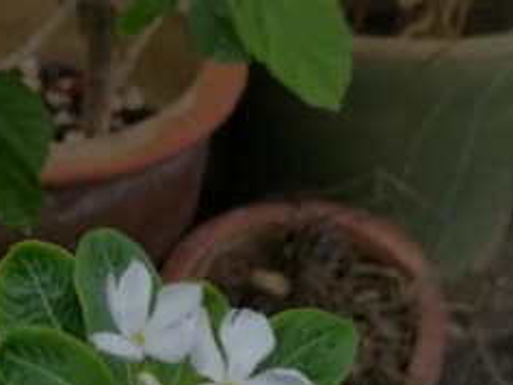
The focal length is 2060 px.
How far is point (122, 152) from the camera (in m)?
0.864
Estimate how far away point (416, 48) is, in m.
0.970
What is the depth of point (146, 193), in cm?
90.0
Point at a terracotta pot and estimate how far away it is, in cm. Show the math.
Pixel: (358, 234)
Opposite edges: (217, 217), (446, 314)
Span in the image = √((446 - 217)² + (314 - 217)²) = 249 px
Real span ≈ 11.7 cm
Depth = focal length × real span / span in the image = 2060 × 11.7 / 249 = 96.8 cm
